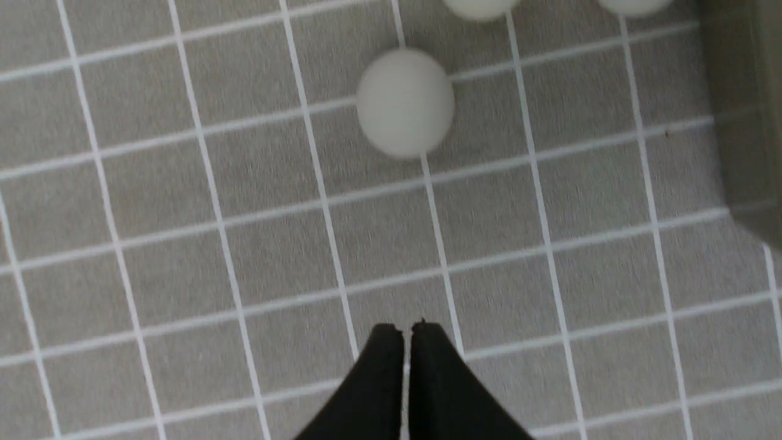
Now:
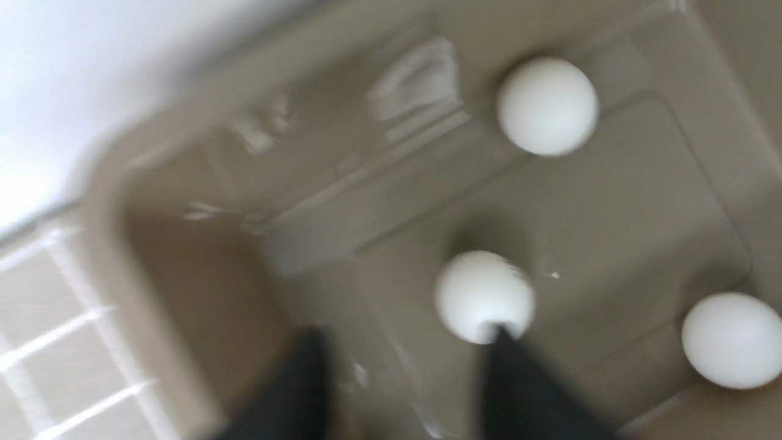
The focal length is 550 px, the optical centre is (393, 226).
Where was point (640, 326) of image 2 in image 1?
out of view
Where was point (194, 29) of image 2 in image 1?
out of view
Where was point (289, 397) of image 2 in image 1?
on the gripper
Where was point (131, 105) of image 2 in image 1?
out of view
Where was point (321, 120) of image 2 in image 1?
out of view
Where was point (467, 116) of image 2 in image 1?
out of view
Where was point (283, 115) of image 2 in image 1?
out of view
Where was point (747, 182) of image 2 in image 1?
out of view
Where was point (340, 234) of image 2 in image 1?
out of view
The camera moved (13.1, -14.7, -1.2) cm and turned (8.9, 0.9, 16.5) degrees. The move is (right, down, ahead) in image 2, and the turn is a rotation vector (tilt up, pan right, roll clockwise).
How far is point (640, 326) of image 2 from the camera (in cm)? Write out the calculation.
In image 1: out of view, so can't triangulate
Estimated depth ≈ 26.2 cm
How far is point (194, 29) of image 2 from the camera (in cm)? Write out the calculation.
In image 1: out of view, so can't triangulate
Estimated depth ≈ 18.0 cm
